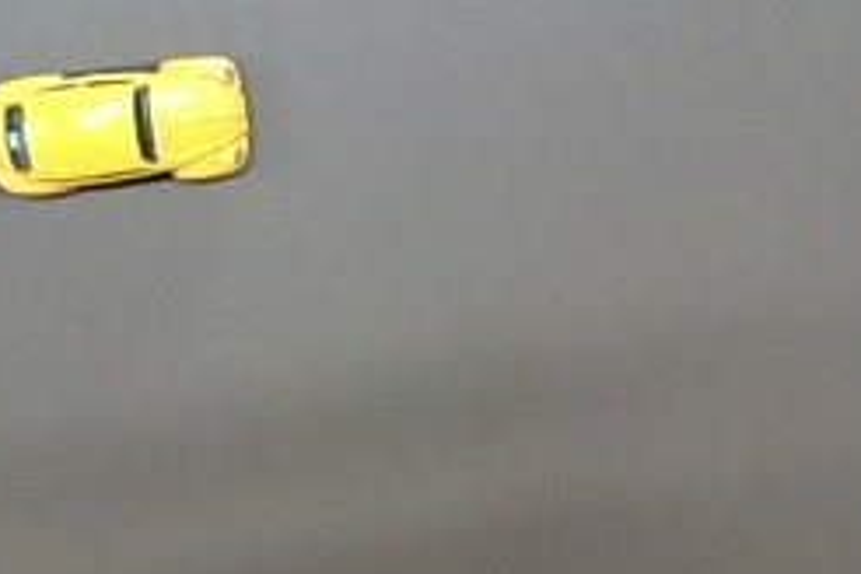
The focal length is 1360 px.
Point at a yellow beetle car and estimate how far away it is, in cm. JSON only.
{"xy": [47, 138], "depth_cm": 52.4}
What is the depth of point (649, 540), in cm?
59.3
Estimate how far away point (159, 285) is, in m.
0.565
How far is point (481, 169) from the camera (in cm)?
56.0
